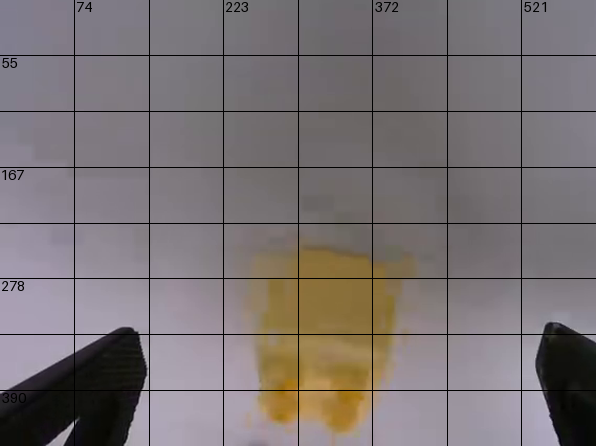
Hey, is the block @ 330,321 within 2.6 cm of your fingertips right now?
yes

